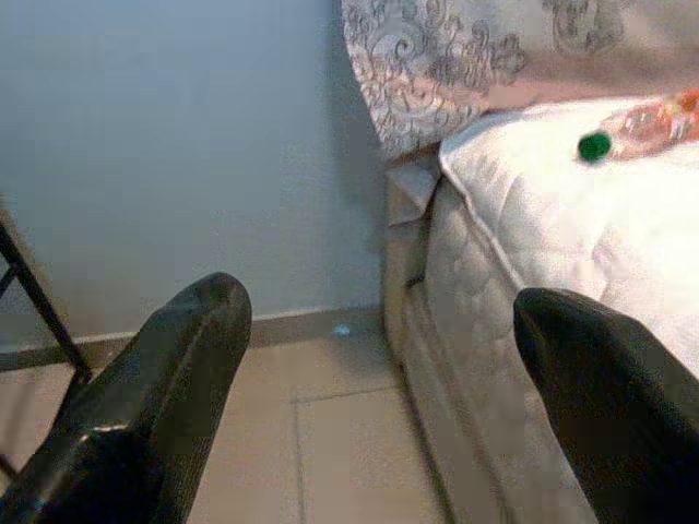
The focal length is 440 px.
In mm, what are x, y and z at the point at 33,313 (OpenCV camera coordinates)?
(-647, 114, 899)

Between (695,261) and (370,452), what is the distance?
638mm

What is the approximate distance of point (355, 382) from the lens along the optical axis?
92.1 centimetres

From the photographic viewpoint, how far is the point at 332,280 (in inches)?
36.39

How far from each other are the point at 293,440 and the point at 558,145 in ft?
2.224

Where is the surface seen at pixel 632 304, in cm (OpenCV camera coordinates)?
(21.4, 3.5, 33.2)

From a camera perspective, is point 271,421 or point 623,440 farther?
point 271,421

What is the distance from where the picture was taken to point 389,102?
22.10 inches

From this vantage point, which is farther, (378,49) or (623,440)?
(378,49)

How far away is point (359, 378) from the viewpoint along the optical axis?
0.927m

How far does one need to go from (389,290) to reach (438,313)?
0.657ft

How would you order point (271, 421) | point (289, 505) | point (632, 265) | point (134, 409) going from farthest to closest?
point (271, 421) > point (289, 505) > point (632, 265) > point (134, 409)

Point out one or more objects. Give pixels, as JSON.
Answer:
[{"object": "clear plastic bottle", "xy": [647, 121]}]

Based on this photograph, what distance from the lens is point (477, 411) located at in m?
0.561

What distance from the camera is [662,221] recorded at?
1.245 ft

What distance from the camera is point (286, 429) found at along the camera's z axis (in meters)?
0.858

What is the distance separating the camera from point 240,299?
0.321 feet

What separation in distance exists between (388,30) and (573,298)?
56.7cm
